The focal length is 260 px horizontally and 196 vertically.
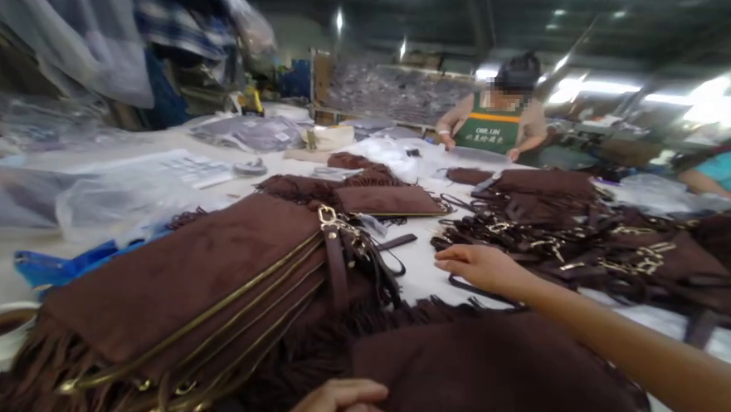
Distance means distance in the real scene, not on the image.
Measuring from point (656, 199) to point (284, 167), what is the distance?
167.3cm

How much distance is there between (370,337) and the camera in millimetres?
318

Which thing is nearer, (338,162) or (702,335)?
(702,335)

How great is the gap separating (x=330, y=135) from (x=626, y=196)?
4.903ft

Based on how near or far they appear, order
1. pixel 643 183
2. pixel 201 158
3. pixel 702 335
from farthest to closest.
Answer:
pixel 643 183, pixel 201 158, pixel 702 335

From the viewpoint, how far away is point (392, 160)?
977 millimetres

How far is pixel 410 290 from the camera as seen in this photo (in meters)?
0.460

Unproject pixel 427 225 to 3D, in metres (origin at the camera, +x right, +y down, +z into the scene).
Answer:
(0.168, 0.071, 0.688)

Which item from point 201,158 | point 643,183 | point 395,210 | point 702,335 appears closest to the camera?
point 702,335

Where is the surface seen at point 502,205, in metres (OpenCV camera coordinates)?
(0.440, -0.002, 0.813)

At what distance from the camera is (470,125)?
1.488 metres

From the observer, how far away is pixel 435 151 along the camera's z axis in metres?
1.177

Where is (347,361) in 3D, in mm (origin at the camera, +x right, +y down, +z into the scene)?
(-20, 235, 283)

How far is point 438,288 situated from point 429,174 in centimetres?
74.9

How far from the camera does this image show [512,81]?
1247 millimetres

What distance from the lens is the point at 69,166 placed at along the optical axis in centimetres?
81.2

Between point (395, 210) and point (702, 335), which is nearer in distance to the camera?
point (702, 335)

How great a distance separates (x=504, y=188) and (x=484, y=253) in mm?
693

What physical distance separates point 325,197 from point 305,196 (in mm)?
55

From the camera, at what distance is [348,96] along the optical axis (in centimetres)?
236.5

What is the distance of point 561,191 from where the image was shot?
2.865 ft

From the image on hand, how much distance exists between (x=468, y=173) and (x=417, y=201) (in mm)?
549

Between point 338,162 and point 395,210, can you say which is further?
point 338,162
